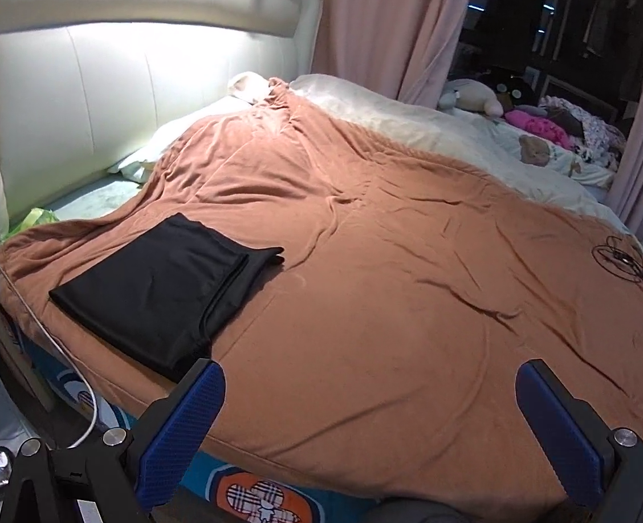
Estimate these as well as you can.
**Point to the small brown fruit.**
I can't see the small brown fruit here.

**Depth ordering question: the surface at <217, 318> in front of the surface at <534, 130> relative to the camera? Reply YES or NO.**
YES

